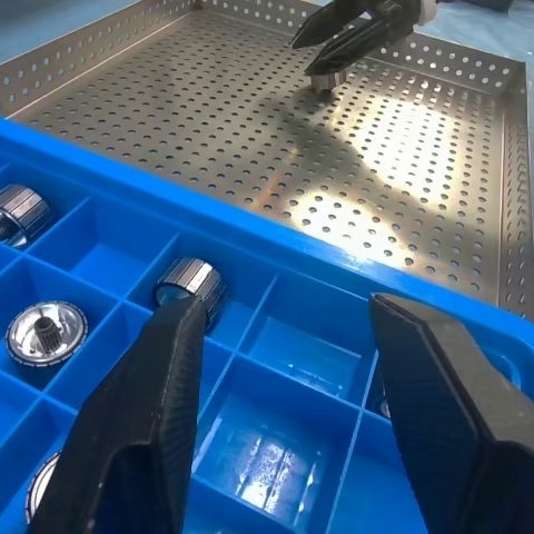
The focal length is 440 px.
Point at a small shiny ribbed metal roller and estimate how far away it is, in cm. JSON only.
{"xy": [188, 277], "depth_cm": 21.8}
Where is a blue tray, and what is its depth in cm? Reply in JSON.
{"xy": [294, 456], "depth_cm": 19.5}
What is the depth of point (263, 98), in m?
0.423
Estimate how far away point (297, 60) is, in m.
0.490
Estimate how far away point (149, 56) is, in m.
0.458
